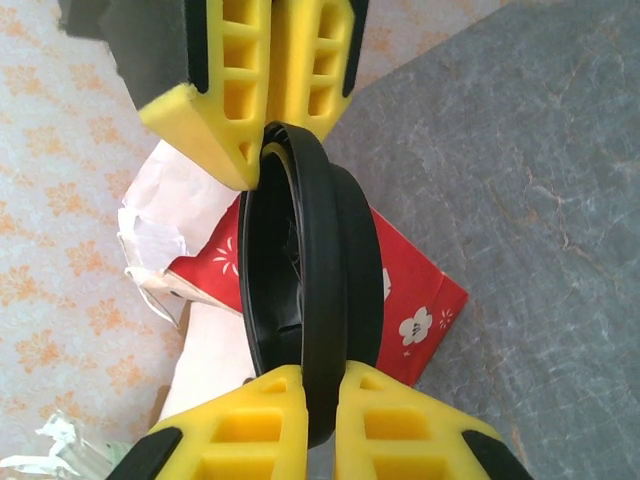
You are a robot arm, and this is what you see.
Find the depth of the surface at (x=32, y=212). Roughly is fine.
Answer: 57cm
Estimate the camera's range to the surface at (x=601, y=89). Roughly is fine.
Answer: 37cm
Say the depth of the lid. Roughly is fine. Write skip for anything that's not in the picture.
Answer: 8cm
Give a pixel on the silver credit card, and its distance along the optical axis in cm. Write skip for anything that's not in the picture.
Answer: skip
